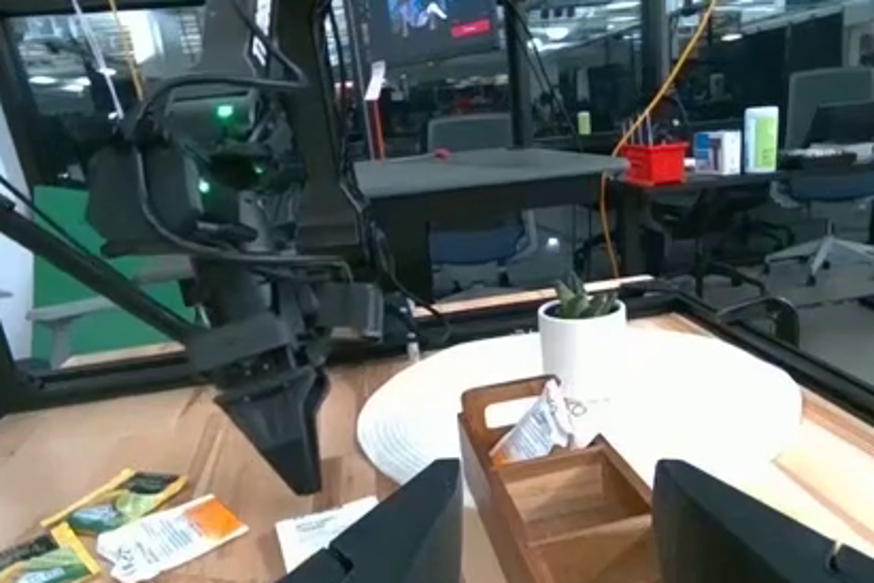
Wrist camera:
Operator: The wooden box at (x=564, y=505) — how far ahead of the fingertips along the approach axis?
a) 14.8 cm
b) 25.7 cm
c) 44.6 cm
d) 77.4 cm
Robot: b
